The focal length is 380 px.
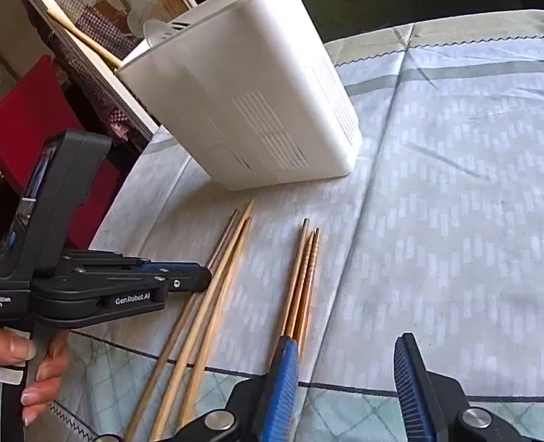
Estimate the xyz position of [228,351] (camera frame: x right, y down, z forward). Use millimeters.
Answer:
(-31, 88, 247)

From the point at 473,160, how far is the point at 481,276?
0.305 ft

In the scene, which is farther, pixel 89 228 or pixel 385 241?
pixel 89 228

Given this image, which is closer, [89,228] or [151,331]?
[151,331]

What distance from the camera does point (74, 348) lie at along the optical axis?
1.164 feet

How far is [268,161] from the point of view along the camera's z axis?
29.9 centimetres

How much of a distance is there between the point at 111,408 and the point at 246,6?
12.28 inches

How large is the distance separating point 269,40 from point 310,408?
210 mm

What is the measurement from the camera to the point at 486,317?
17.0cm

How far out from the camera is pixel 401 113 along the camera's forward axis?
299 millimetres

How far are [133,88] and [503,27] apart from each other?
36.7 centimetres

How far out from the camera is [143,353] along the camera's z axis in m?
0.294

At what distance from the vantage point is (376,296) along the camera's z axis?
21.3 centimetres

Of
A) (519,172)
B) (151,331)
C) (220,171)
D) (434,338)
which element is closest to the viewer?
(434,338)

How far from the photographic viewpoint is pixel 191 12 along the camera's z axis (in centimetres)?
26.3

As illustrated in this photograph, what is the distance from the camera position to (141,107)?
101.0 cm

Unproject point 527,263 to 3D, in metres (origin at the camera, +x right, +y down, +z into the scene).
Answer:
(0.139, 0.021, 0.173)
